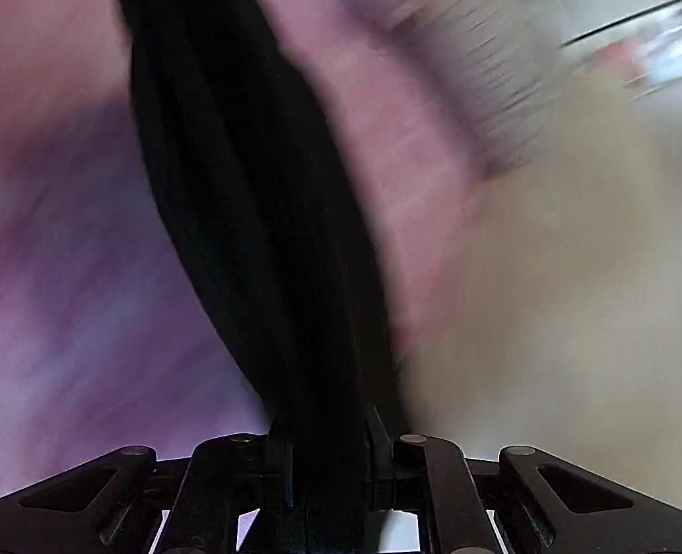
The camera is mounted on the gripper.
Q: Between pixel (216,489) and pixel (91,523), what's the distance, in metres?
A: 0.02 metres.
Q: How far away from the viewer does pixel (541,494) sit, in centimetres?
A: 7 centimetres.
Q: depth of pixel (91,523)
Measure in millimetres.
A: 59 millimetres.
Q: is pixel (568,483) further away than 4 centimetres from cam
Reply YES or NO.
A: YES.
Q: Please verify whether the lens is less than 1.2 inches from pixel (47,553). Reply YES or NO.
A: NO.
